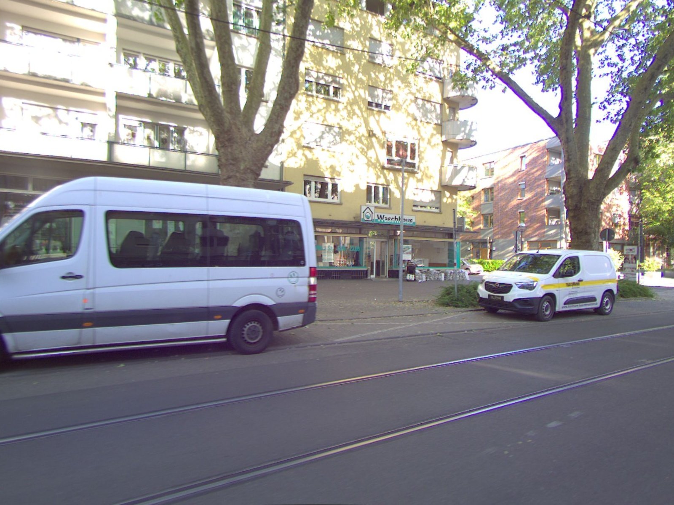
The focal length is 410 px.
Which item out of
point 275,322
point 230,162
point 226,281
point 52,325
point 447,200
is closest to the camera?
point 52,325

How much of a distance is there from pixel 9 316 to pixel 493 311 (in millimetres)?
10607

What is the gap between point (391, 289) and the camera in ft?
54.3

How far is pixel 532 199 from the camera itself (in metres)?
46.0

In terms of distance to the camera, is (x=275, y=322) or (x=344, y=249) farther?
(x=344, y=249)

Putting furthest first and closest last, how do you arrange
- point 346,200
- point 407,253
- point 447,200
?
1. point 447,200
2. point 407,253
3. point 346,200

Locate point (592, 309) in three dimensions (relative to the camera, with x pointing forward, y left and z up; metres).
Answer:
(12.52, -7.47, -1.60)

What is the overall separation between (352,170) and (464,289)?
12000 millimetres

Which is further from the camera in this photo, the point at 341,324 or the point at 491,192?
the point at 491,192

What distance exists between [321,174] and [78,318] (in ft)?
59.6

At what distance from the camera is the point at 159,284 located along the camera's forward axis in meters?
5.82

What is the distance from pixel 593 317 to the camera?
11.0 meters

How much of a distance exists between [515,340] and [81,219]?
286 inches

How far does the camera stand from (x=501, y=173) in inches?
1943

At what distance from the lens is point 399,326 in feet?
29.4

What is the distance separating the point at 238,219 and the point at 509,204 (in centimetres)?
4712

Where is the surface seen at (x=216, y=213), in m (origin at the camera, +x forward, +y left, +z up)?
(6.32, 1.86, 0.57)

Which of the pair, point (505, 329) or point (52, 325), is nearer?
point (52, 325)

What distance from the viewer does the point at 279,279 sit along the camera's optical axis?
679 cm

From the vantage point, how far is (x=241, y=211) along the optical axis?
6.48 meters

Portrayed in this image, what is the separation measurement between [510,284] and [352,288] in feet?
21.7

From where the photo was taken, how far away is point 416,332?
8.47 metres

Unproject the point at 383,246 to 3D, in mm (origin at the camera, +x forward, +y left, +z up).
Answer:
(25511, -2839, 363)
